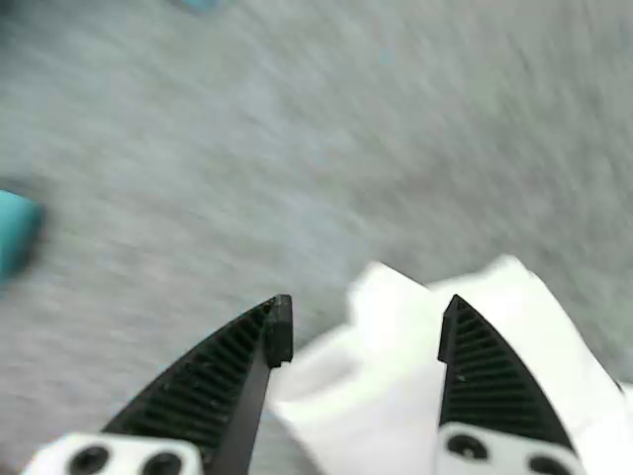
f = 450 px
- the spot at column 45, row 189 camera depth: 172 mm.
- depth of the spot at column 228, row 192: 177 mm.
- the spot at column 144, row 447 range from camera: 73 mm.
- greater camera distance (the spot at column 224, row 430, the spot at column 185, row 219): The spot at column 185, row 219.
